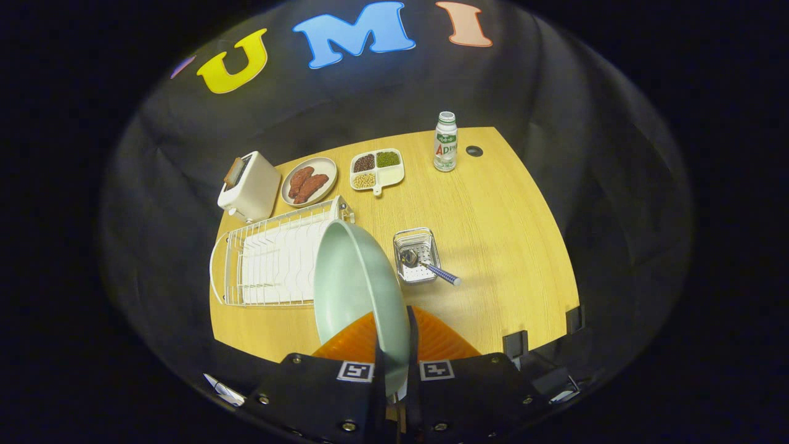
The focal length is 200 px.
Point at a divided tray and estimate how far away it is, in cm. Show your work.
Pixel: (375, 170)
Endpoints: (349, 178), (404, 168)
Span in the image = √((404 − 349)² + (178 − 168)²) = 56 px
Real span ≈ 15.4 cm
Depth = focal length × real span / span in the image = 200 × 15.4 / 56 = 55.0 cm
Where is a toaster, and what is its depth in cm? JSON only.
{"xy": [249, 186], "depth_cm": 42.9}
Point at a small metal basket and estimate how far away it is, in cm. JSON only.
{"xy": [420, 249], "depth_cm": 39.7}
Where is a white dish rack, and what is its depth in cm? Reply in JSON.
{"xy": [271, 259], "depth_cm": 45.6}
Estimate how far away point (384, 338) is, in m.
0.09
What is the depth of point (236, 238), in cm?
46.8
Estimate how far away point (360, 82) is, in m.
0.45
